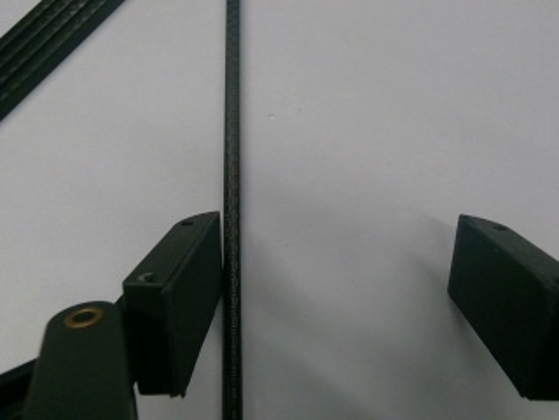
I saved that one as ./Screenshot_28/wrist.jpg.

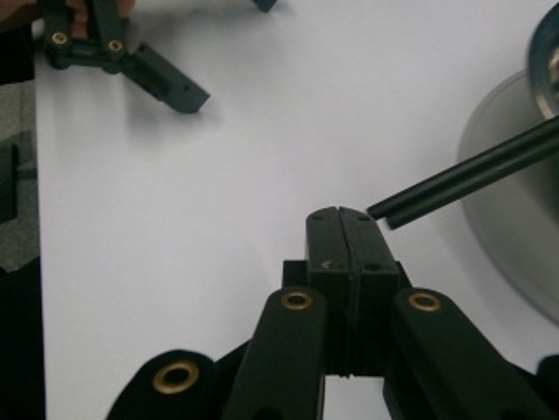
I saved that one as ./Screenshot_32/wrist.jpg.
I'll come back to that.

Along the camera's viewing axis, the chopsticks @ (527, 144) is 9 cm out.
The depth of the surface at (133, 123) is 22 cm.
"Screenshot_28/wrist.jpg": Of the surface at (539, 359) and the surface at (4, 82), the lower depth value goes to the surface at (539, 359).
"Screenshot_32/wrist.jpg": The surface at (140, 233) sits 18 cm from the camera.
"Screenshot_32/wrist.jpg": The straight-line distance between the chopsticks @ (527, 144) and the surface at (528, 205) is 8 cm.
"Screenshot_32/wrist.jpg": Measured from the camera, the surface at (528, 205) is 15 cm away.
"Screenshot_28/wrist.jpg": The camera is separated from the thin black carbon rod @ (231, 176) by 12 cm.
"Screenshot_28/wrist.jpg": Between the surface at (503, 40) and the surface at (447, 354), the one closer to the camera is the surface at (447, 354).
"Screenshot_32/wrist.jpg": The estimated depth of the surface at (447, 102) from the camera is 19 cm.
